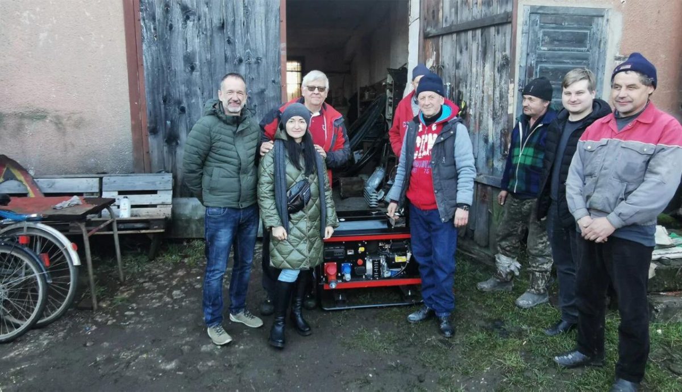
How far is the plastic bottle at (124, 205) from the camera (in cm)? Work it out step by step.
Edges: (125, 196), (124, 218)
Physical size: about 22.8 cm
Size in pixels = sqrt((125 - 124)^2 + (218 - 196)^2) = 22 px
Focal length: about 450 px
Distance from the camera = focal length * physical size / size in pixels = 450 * 22.8 / 22 = 466.4 cm
